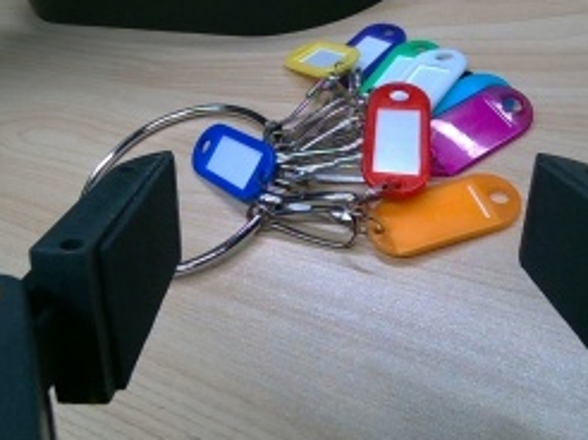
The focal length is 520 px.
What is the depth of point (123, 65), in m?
0.28
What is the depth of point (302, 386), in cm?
13.4
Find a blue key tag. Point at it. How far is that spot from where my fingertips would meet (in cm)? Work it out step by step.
Where the fingertips would meet: pixel (348, 207), depth ≈ 11.2 cm
Blue key tag: pixel (233, 156), depth ≈ 18.7 cm
Ahead = object depth - fingertip depth = 18.7 - 11.2 = 7.5 cm
Right of the fingertips ≈ -3.5 cm
Down from the fingertips ≈ -1.3 cm
Distance = √(ahead² + right² + down²) = √(7.5² + (-3.5)² + (-1.3)²) = 8.4 cm
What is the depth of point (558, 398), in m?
0.12
